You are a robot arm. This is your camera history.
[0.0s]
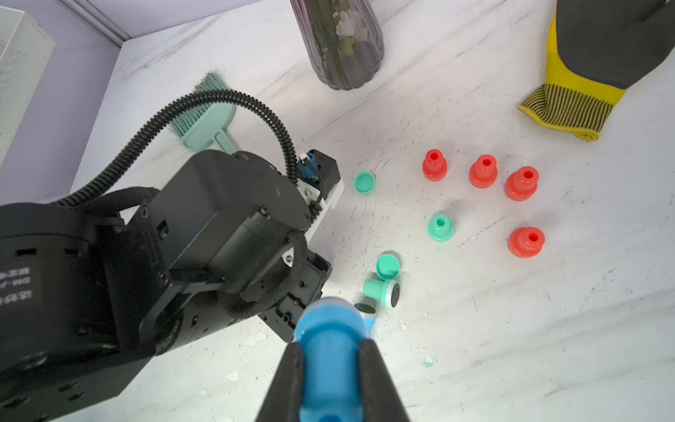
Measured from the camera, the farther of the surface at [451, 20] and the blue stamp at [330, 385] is the surface at [451, 20].
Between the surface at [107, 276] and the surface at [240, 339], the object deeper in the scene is the surface at [240, 339].
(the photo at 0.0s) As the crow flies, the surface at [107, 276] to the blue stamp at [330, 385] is 12.8 centimetres.
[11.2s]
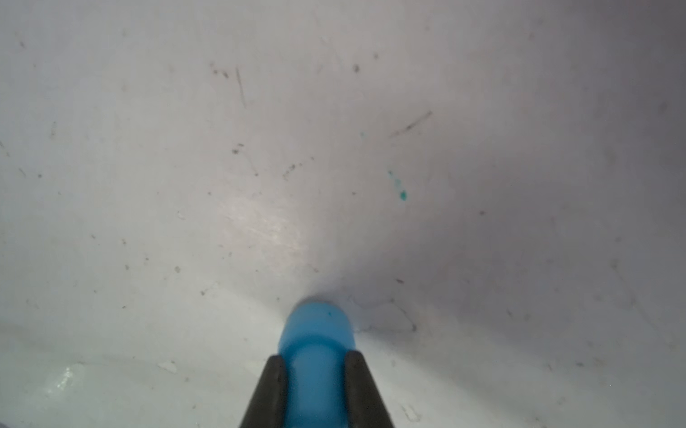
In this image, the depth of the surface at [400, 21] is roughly 7.2 centimetres.
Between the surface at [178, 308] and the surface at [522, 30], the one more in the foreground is the surface at [522, 30].
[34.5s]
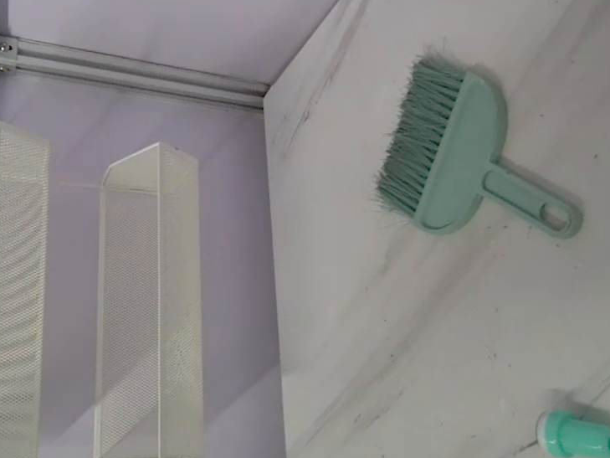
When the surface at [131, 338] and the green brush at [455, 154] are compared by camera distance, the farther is the surface at [131, 338].
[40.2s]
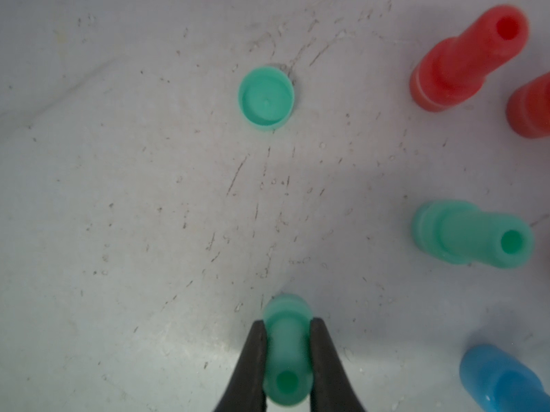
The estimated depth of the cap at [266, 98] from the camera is 11.2 centimetres.
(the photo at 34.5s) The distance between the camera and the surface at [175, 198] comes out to 59.8 centimetres.
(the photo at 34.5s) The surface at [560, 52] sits 40.6 centimetres from the camera.
